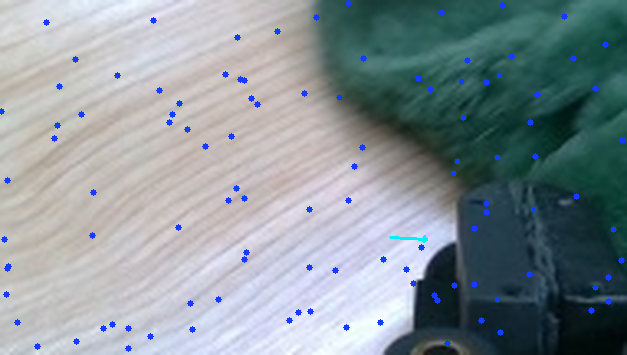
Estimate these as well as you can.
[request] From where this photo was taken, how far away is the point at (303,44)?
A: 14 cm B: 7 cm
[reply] A
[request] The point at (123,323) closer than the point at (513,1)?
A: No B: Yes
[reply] B
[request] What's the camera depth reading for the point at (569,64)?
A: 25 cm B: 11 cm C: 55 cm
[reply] B
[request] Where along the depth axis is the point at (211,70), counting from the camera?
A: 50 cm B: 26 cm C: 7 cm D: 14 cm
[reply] D
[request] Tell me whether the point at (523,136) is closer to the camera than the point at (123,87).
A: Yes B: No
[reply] A
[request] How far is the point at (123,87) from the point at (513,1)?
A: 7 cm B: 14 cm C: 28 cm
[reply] A
